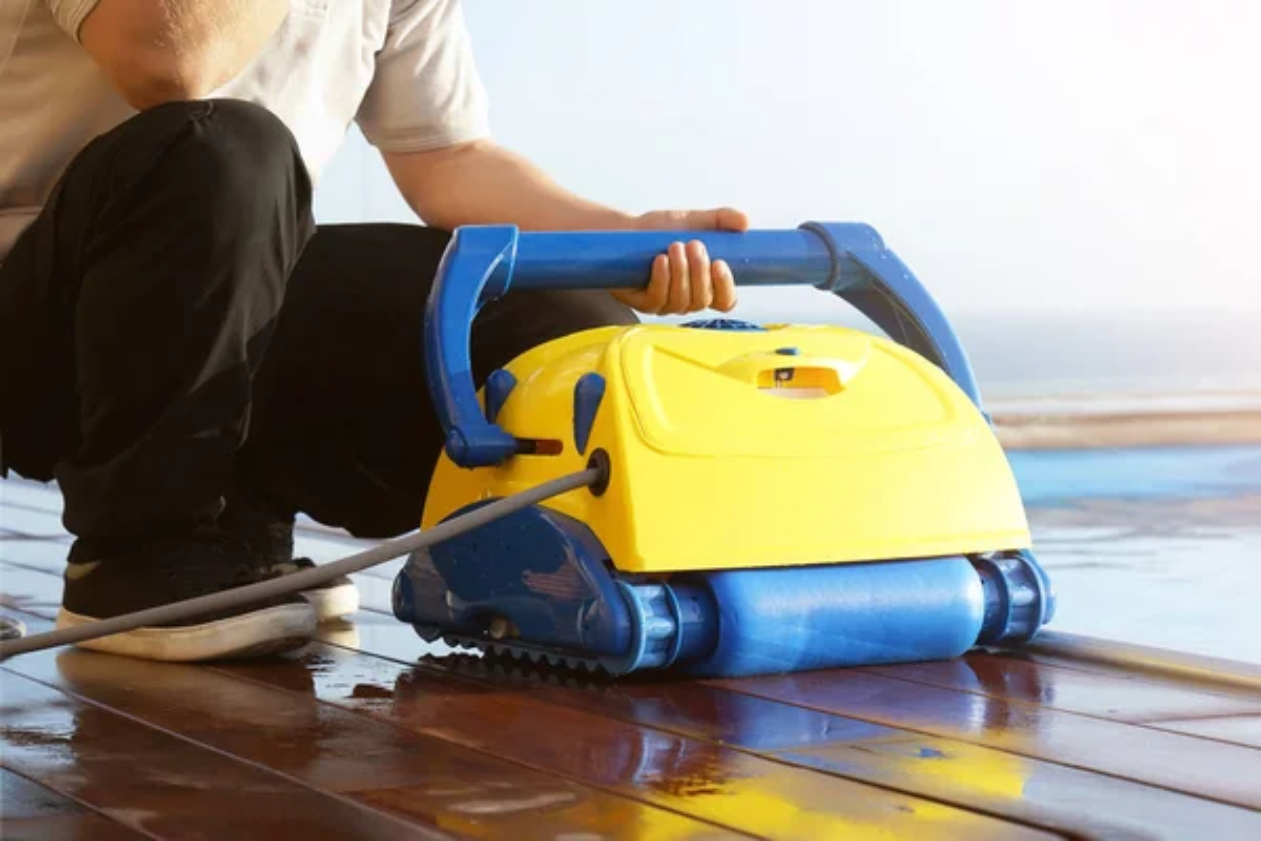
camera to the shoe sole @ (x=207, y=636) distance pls 217.4 centimetres
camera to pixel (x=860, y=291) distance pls 238.9 centimetres
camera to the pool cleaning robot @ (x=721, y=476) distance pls 209.2 centimetres
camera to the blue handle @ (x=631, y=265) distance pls 223.3 centimetres
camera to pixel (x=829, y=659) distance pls 213.3 centimetres
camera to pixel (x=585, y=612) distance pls 205.5 centimetres
